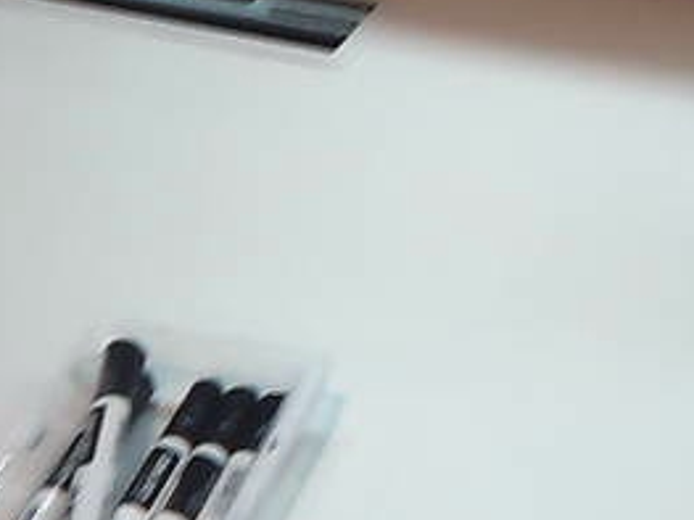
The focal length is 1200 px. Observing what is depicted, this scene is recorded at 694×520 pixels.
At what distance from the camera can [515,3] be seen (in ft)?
2.48

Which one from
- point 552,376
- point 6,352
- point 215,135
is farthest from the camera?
point 215,135

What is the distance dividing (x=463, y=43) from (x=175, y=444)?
0.34 m

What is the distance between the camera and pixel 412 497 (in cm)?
47.5

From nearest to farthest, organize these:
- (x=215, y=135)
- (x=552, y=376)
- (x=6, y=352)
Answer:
(x=552, y=376), (x=6, y=352), (x=215, y=135)

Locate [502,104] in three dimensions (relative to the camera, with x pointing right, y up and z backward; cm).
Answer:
(8.8, 8.8, -67.0)

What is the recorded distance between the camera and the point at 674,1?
2.425 feet

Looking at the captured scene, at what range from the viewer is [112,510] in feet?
1.53

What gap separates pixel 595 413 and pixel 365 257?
144mm

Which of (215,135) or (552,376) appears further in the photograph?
(215,135)

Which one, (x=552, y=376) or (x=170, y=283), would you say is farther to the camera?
(x=170, y=283)

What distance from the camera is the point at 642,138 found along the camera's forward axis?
63.4 cm

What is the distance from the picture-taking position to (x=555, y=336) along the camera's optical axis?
0.53 meters

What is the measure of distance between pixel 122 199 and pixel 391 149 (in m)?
0.14

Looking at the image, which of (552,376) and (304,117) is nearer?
(552,376)

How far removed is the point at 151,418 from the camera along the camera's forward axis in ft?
1.69

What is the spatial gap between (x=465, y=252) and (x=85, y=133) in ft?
0.79

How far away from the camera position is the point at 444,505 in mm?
470

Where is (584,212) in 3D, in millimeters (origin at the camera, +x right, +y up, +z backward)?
(119, 23, -593)

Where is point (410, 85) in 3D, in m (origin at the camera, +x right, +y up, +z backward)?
(0.037, 0.101, -0.693)

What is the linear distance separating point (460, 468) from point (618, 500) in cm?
6.3

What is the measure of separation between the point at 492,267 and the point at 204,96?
0.746 feet

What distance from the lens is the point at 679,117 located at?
2.117 feet
